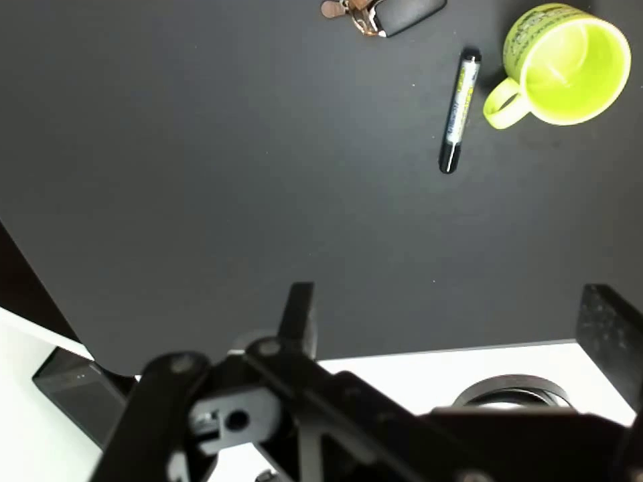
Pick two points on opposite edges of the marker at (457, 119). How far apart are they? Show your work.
Physical span: about 13.0 cm
Edges: (446, 172), (473, 49)
Apparent span = sqrt((473 - 446)^2 + (172 - 49)^2) = 126 px
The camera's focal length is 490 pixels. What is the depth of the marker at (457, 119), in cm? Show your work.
Depth = focal length * physical span / apparent span = 490 * 13.0 / 126 = 50.6 cm
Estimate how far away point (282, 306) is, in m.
0.695
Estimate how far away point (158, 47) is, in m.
0.509
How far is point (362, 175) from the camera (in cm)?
57.5
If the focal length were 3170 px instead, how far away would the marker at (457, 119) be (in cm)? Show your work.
Depth = focal length * physical span / apparent span = 3170 * 13.0 / 126 = 327.1 cm
